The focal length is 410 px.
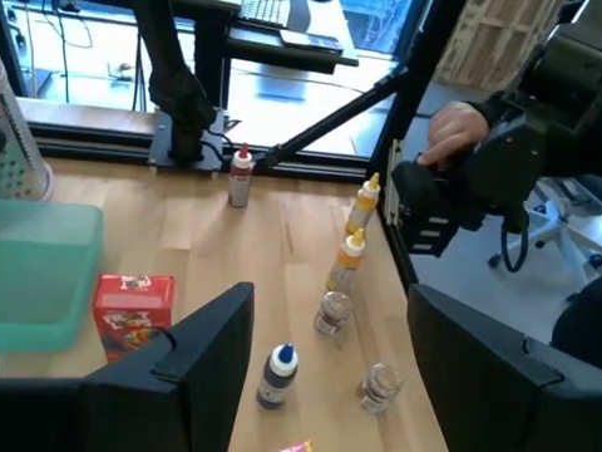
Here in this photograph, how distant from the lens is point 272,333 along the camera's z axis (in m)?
0.54

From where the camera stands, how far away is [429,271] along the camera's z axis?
6.053ft

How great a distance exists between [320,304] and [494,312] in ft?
4.88

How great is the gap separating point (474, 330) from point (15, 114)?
2.080 ft

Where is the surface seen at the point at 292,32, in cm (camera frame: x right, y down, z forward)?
(-2.3, -53.2, 111.7)

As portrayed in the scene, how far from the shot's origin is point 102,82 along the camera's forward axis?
7.883ft

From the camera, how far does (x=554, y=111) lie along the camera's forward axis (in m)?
0.33

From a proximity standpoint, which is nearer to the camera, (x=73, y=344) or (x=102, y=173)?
(x=73, y=344)

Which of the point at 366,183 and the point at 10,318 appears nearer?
the point at 10,318

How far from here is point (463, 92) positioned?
3.60 m

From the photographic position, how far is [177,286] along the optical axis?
1.824 feet

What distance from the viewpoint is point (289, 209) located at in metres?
0.72

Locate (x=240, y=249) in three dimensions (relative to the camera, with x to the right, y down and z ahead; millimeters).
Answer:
(-95, 36, 628)

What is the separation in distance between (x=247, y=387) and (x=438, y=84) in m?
3.66

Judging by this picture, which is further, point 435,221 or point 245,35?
point 245,35

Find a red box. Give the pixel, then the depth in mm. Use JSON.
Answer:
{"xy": [134, 315], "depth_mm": 395}

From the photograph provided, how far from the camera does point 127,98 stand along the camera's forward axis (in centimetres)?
233.2

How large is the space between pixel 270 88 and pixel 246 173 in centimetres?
228.9
